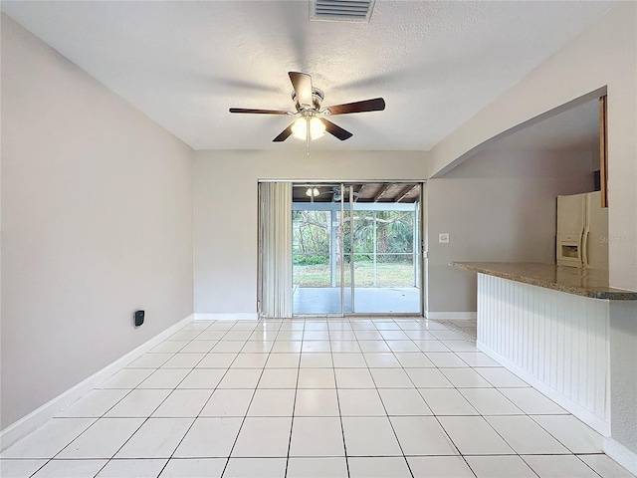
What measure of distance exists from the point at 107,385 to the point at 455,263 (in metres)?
3.30

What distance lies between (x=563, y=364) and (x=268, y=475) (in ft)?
6.88

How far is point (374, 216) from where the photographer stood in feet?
15.7

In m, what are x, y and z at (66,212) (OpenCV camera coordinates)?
(-1.77, -0.19, 2.00)

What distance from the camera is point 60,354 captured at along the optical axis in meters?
1.96

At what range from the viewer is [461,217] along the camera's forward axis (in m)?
4.14

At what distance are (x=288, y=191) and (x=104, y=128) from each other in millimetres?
2282

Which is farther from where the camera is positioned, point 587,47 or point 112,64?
point 112,64

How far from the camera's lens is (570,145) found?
386cm

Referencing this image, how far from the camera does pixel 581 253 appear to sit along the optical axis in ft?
11.5

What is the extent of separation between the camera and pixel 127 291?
2666 mm

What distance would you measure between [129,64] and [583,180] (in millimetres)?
5613

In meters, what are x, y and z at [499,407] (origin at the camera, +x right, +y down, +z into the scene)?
(1.28, 1.19, 2.01)

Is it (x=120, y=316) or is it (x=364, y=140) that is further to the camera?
(x=364, y=140)

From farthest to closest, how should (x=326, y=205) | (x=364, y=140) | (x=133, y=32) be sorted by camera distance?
1. (x=326, y=205)
2. (x=364, y=140)
3. (x=133, y=32)

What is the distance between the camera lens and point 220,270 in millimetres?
4113

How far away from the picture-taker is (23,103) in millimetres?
1715

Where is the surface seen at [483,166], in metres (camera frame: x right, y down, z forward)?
(2.38, -1.04, 4.11)

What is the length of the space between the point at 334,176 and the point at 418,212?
1419 millimetres

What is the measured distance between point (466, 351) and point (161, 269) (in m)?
3.46

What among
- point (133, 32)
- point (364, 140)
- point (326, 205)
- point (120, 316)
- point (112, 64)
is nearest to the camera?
point (133, 32)

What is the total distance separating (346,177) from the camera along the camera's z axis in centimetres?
414

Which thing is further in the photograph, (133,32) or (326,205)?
(326,205)
